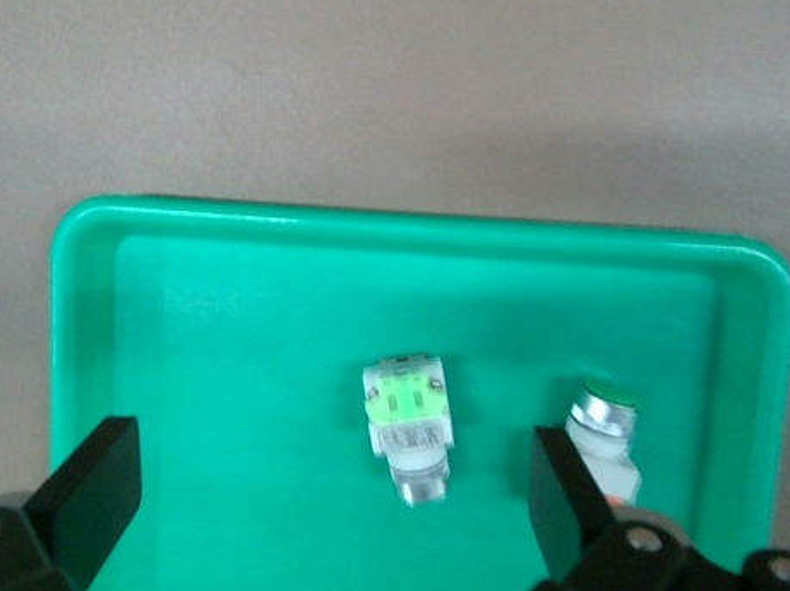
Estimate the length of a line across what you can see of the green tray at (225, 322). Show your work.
Real span ≈ 33.4 cm
Opposite edges: (52, 405), (784, 405)
Span in the image = 784 − 52 = 732 px
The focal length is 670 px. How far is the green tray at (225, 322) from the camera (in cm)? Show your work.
Depth = focal length × real span / span in the image = 670 × 33.4 / 732 = 30.6 cm
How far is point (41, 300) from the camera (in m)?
0.333
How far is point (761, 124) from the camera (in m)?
0.305
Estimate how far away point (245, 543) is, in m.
0.339
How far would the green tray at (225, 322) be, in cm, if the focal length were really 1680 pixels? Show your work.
Depth = focal length × real span / span in the image = 1680 × 33.4 / 732 = 76.7 cm
